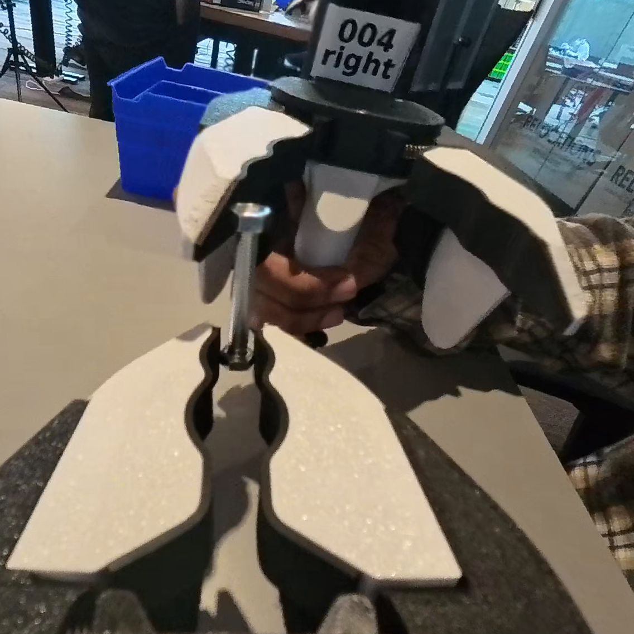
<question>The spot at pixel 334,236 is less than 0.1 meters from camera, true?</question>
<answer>No.</answer>
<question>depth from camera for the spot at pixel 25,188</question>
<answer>0.427 meters.</answer>
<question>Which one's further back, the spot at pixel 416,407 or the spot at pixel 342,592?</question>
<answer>The spot at pixel 416,407.</answer>
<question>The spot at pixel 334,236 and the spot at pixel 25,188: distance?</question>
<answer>0.390 meters.</answer>
